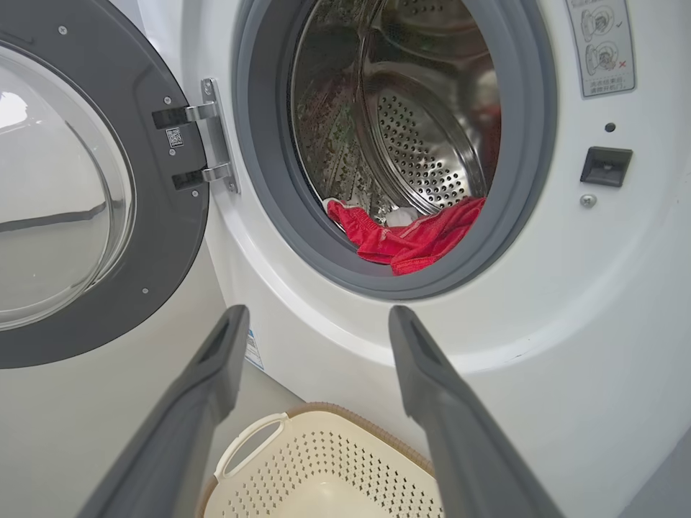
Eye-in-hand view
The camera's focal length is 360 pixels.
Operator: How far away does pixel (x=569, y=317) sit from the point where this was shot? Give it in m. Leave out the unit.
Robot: 0.258
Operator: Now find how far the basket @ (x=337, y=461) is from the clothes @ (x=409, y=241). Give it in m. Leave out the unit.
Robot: 0.306
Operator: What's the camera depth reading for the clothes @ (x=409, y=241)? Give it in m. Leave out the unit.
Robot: 0.403
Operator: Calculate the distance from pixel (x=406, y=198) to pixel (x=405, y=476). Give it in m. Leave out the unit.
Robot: 0.428
